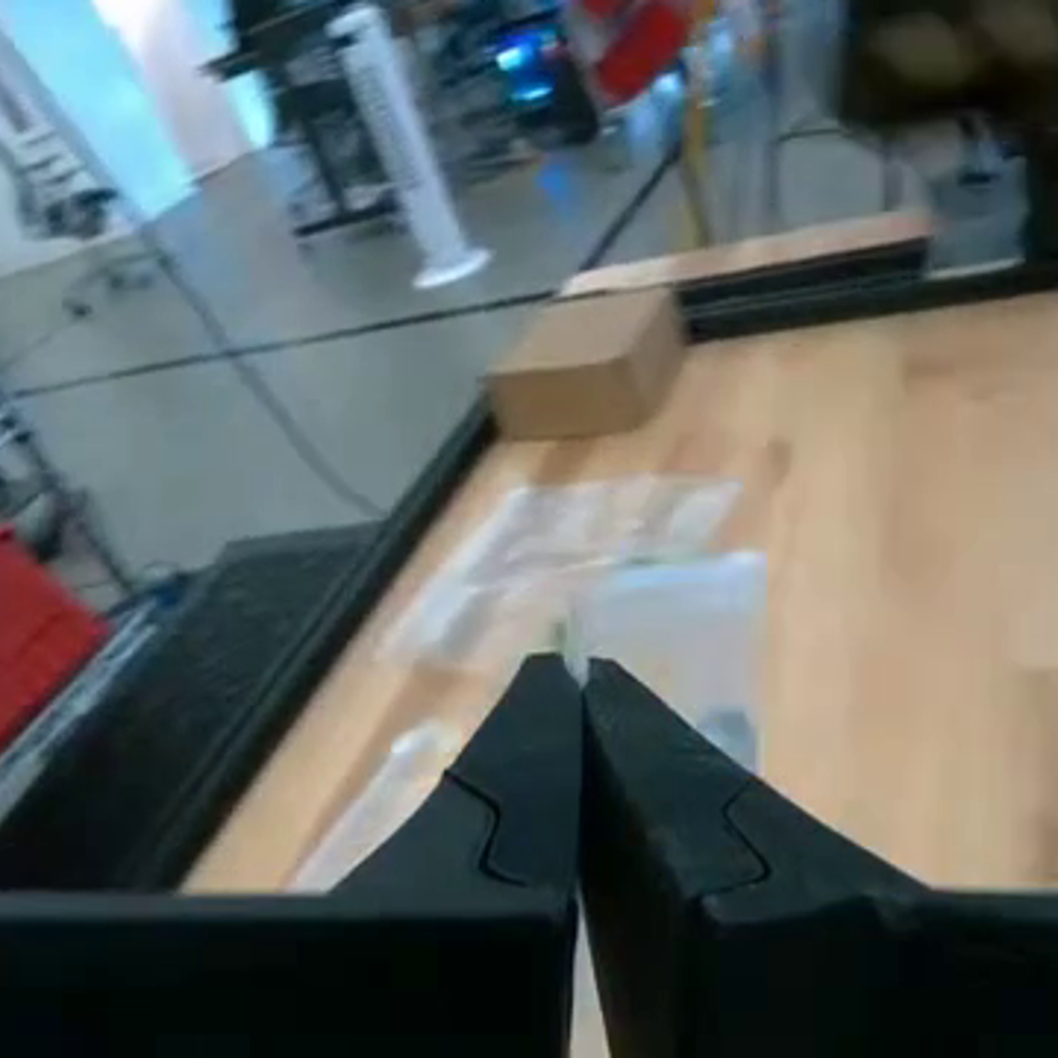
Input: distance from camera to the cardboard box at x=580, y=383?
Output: 61.4 cm
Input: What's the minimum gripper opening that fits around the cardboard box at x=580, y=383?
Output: 13.6 cm
